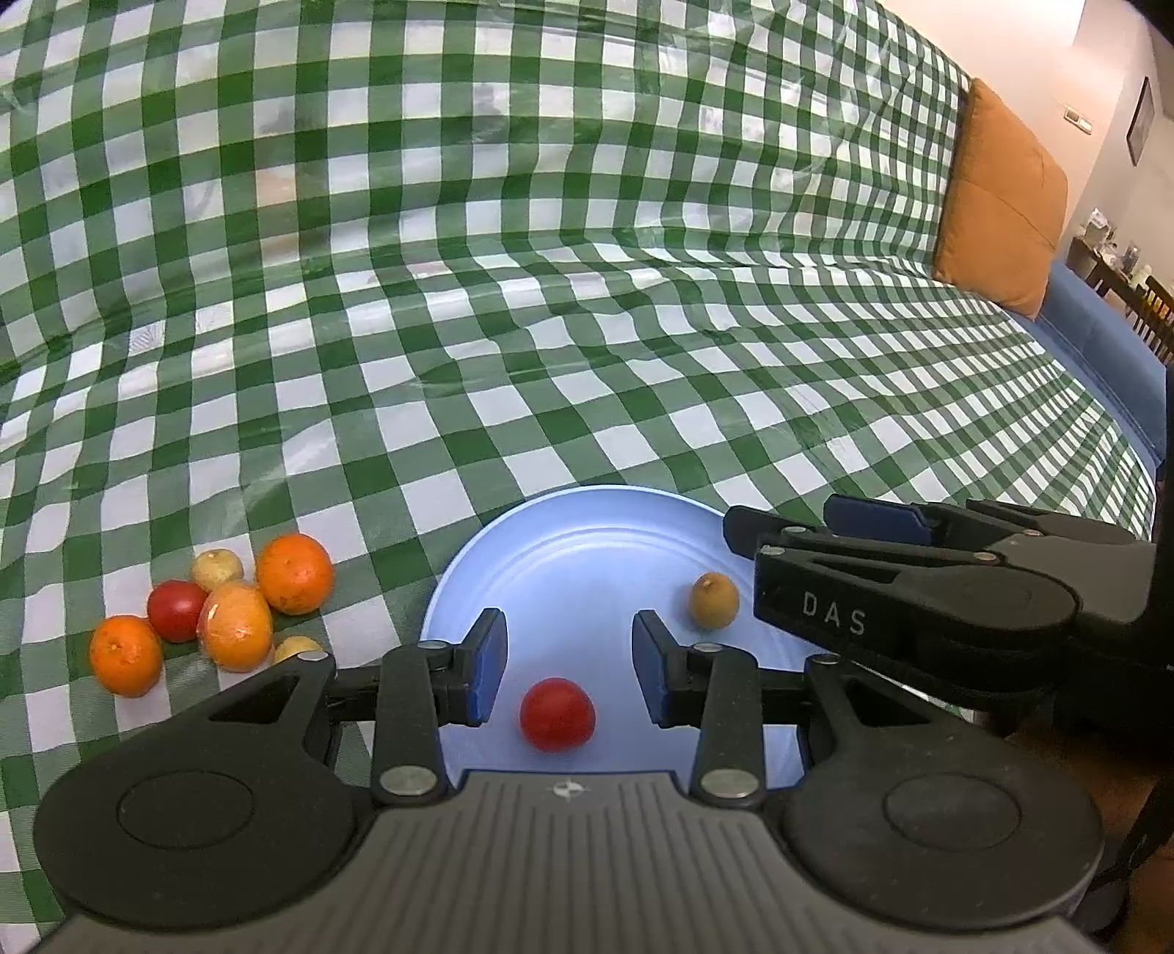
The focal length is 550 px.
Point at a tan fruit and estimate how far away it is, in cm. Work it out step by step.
Location: (715, 601)
Edge pixels: (714, 572), (714, 629)
Apparent span = 629 − 572 = 57 px
Physical span ≈ 2.8 cm
Depth = focal length × physical span ÷ apparent span = 550 × 2.8 ÷ 57 = 27.0 cm
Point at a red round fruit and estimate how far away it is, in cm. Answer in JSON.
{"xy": [556, 717], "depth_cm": 20.4}
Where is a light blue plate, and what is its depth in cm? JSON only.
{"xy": [569, 564], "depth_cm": 27.4}
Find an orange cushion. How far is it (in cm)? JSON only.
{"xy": [996, 233], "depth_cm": 73.1}
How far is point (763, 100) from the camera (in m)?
0.473
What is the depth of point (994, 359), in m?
0.629
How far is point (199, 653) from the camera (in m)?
0.206
